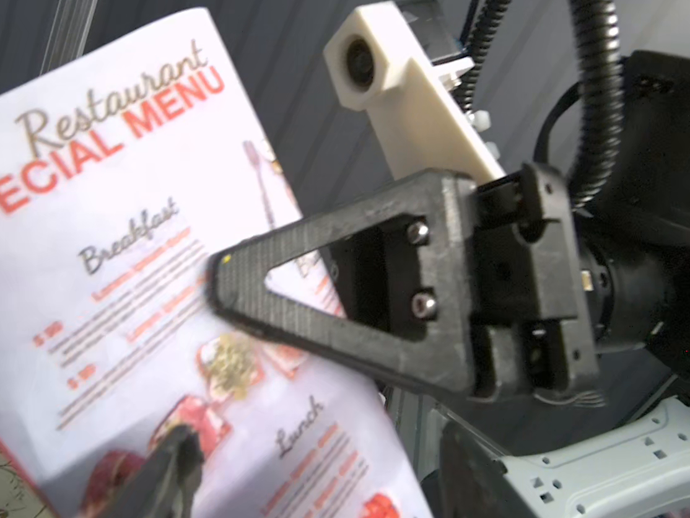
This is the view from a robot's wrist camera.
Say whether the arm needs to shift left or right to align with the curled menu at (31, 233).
left
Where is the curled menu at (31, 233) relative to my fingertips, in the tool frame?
left: 6.2 cm / up: 4.2 cm / forward: 1.7 cm
